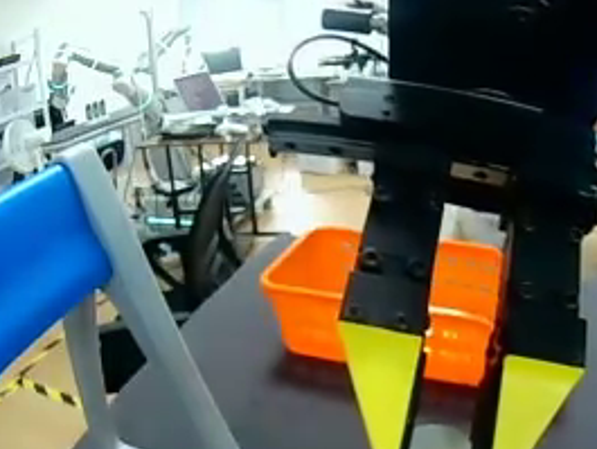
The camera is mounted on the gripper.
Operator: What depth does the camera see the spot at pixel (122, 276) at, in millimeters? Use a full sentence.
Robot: Measured from the camera, the spot at pixel (122, 276) is 250 mm away.
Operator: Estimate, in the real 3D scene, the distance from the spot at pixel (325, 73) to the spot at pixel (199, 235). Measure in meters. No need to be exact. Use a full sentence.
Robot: The distance of the spot at pixel (325, 73) from the spot at pixel (199, 235) is about 3.82 m.
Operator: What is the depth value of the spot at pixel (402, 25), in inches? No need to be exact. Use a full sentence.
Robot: In camera coordinates, the spot at pixel (402, 25) has a depth of 5 in.
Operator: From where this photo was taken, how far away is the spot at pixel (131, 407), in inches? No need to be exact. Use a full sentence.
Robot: The z-distance from the camera to the spot at pixel (131, 407) is 17 in.
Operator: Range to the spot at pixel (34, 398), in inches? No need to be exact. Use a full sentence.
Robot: Relative to the camera, the spot at pixel (34, 398) sits at a depth of 64 in.
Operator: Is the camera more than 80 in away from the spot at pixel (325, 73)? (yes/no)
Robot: yes
